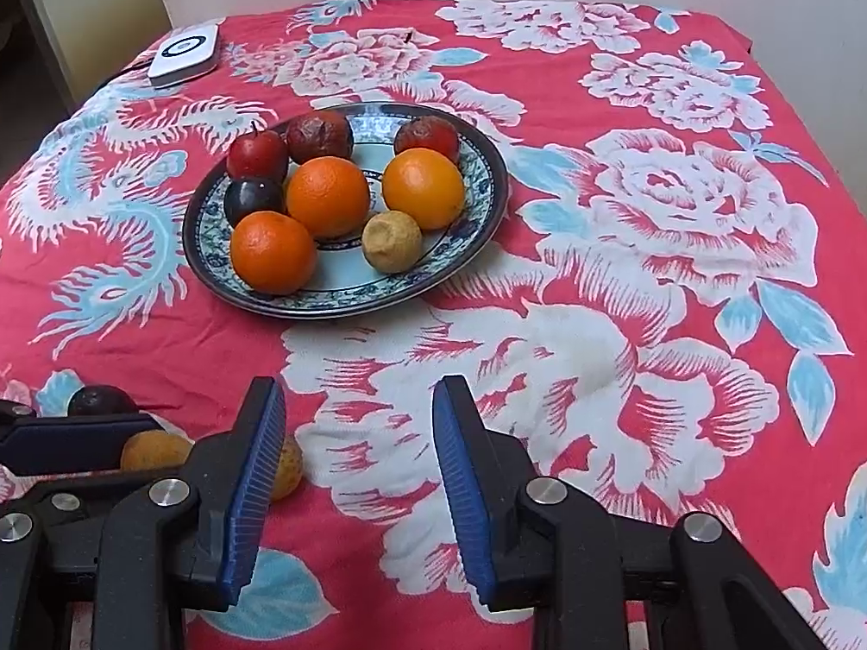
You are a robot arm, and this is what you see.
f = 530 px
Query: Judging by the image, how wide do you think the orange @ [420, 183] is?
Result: Around 3.5 cm
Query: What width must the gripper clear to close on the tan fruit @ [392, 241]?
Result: Around 2.2 cm
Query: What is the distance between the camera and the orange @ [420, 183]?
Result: Around 20.7 cm
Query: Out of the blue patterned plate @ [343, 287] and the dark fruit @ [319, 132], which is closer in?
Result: The blue patterned plate
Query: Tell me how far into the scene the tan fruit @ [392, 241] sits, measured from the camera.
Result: Around 19.5 cm
